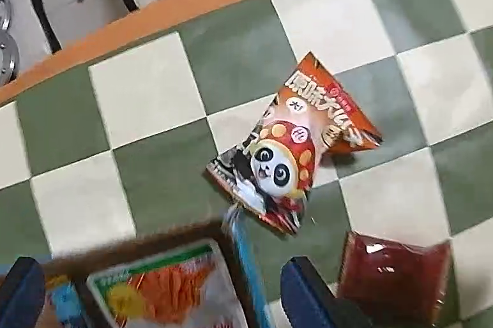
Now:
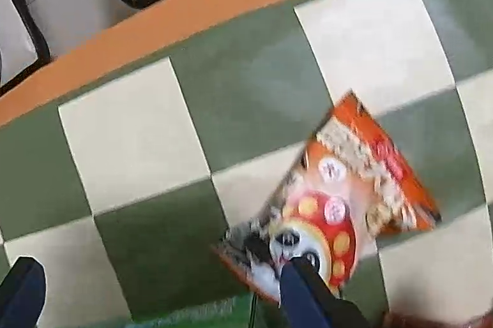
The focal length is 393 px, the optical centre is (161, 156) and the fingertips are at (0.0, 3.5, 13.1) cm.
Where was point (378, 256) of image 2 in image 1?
[339, 184]
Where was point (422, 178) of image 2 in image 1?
[369, 117]
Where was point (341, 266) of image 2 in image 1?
[305, 172]
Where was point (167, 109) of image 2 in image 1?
[173, 70]
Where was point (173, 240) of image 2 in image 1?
[174, 166]
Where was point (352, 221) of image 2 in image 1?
[312, 140]
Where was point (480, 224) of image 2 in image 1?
[424, 162]
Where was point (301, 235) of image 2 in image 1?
[274, 152]
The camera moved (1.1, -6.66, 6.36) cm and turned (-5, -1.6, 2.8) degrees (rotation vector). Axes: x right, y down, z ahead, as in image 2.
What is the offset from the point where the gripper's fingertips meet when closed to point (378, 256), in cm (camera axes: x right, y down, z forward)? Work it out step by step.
In image 1: (339, 184)
Lens distortion: too large to triangulate
Depth ≈ 19.4 cm
Right of the camera ≈ 12.4 cm
Down from the camera ≈ 5.7 cm
Offset = (right, down, depth) − fingertips = (12.4, 5.7, 19.4) − (0.0, 3.5, 13.1) = (12.4, 2.2, 6.3) cm
Would the fingertips close on that exact spot? no
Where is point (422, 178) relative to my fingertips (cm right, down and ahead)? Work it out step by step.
In image 1: (369, 117)
Lens distortion: too large to triangulate
Depth ≈ 18.6 cm
Right of the camera ≈ 14.7 cm
Down from the camera ≈ 1.3 cm
Offset = (right, down, depth) − fingertips = (14.7, 1.3, 18.6) − (0.0, 3.5, 13.1) = (14.7, -2.2, 5.5) cm
Would the fingertips close on that exact spot? no
